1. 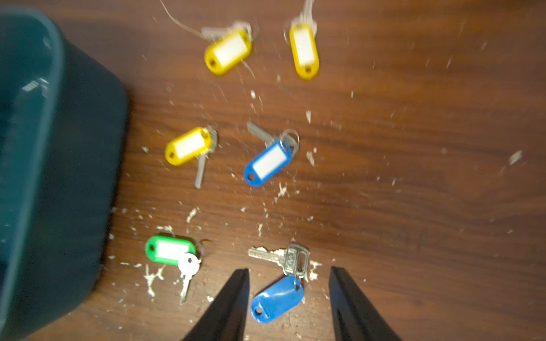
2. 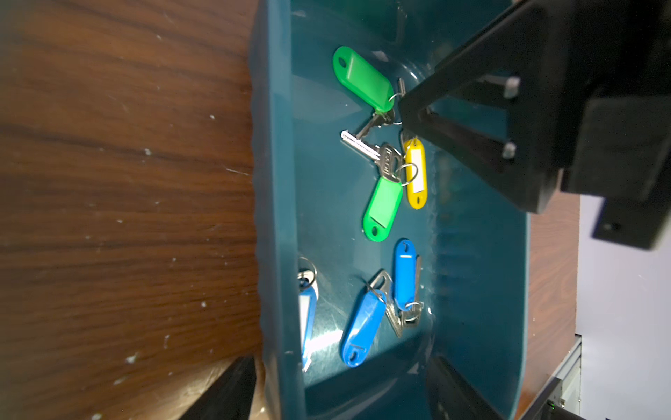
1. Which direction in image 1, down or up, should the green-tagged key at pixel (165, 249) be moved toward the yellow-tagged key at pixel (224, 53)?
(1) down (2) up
2
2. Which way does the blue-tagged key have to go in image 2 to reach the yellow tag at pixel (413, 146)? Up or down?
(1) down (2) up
2
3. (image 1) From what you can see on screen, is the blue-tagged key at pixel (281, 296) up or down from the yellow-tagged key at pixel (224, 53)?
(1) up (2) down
2
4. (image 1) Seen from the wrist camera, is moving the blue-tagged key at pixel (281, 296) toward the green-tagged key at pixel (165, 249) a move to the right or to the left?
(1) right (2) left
2
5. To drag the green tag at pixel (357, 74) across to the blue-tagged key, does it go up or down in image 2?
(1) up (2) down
2
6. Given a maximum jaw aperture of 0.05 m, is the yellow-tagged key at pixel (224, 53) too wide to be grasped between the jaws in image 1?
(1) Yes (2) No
2
